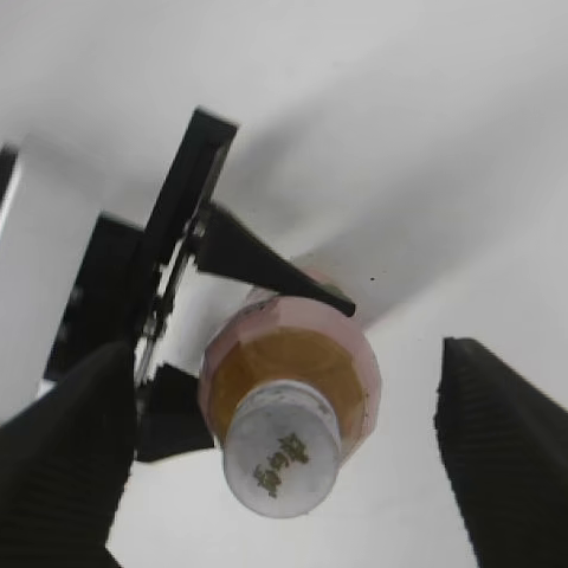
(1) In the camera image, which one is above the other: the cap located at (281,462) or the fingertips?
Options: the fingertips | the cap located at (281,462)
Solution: the fingertips
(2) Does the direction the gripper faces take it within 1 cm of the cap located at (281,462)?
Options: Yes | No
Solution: No
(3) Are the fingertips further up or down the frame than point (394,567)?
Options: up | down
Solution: up
